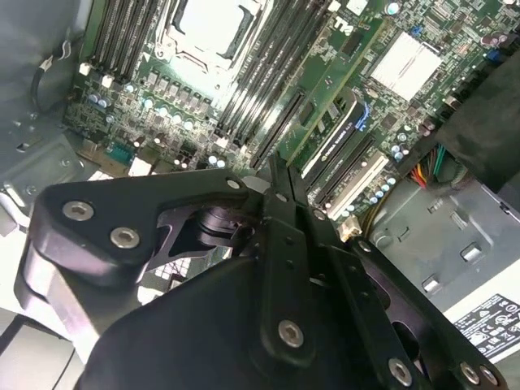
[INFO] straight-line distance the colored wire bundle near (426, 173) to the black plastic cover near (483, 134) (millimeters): 65
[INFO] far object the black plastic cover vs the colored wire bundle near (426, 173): colored wire bundle
